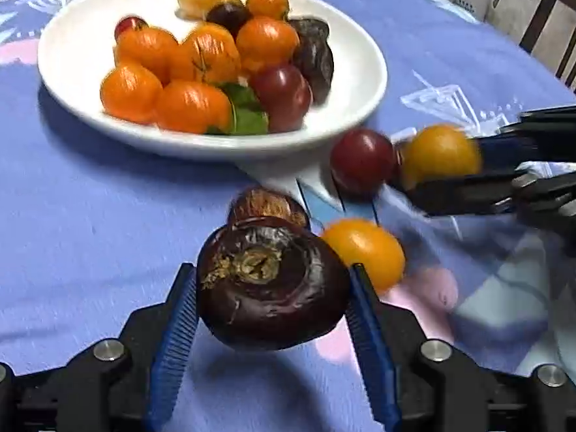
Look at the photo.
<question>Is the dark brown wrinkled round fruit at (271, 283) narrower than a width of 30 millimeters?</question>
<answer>No.</answer>
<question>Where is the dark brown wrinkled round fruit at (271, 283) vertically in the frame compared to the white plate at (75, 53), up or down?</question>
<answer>Down.</answer>
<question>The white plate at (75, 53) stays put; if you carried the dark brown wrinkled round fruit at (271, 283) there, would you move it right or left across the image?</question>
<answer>Left.</answer>
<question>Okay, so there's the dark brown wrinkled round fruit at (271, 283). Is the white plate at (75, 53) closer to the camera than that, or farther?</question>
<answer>Farther.</answer>
